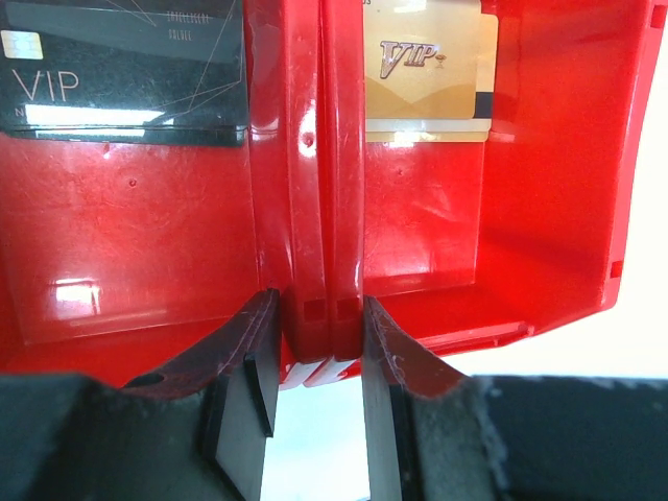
(1) How far back from the lens is the spot at pixel 517,145? Measure in centimeters.
Solution: I'd estimate 20.2 centimetres.
(2) How far off is the spot at pixel 496,286 from whoever took this picture? Measure in centimeters.
Solution: 22.4 centimetres from the camera.
(3) Estimate the camera's range to the spot at pixel 128,270. Measure in centimeters.
Solution: 18.3 centimetres from the camera.
